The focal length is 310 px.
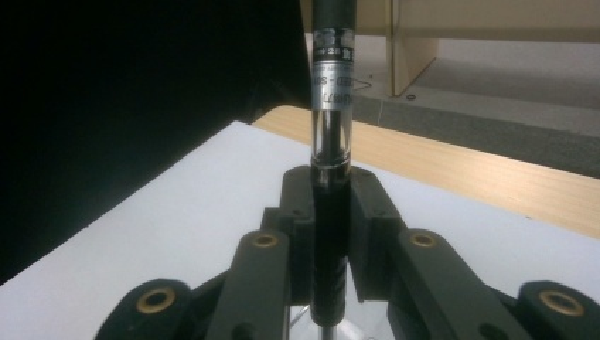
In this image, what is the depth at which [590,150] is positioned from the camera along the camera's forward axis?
1.15 m

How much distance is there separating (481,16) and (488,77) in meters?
0.47

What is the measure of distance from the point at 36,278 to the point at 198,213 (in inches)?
6.93

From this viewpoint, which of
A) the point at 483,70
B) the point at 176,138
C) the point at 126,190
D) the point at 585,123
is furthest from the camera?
the point at 483,70

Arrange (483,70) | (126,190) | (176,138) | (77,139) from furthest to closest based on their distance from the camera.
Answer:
(483,70) > (176,138) > (126,190) > (77,139)

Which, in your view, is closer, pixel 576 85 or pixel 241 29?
pixel 241 29

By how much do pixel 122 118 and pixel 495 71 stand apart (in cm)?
193.4

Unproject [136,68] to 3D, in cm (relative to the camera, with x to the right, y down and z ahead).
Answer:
(-21.8, -13.8, 41.1)

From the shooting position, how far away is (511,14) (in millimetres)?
1248

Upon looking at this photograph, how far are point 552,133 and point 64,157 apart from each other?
1607 mm

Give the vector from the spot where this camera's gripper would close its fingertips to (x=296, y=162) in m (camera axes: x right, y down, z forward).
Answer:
(-0.012, -0.019, 0.268)

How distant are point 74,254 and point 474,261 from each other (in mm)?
396

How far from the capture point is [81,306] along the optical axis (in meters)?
0.28

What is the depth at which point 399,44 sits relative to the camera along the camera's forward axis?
1.61 meters

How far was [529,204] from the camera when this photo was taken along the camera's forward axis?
11.55 inches

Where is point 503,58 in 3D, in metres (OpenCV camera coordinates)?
(1.203, -0.661, 1.793)

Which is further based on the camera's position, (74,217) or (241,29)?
(241,29)

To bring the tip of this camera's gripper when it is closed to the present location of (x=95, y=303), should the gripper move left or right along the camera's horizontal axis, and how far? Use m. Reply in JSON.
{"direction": "left", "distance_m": 0.195}

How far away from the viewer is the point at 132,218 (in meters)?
0.36

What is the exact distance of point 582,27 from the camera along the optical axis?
1.14 meters

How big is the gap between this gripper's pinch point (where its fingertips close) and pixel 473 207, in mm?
228

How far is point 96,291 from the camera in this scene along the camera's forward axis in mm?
290

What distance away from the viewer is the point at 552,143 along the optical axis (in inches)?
47.95

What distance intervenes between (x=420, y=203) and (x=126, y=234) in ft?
1.04

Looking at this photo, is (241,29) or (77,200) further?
(241,29)

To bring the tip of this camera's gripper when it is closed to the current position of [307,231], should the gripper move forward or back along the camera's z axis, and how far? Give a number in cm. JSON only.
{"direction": "back", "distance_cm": 3.9}

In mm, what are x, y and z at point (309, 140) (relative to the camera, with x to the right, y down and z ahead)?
(15, -43, 442)
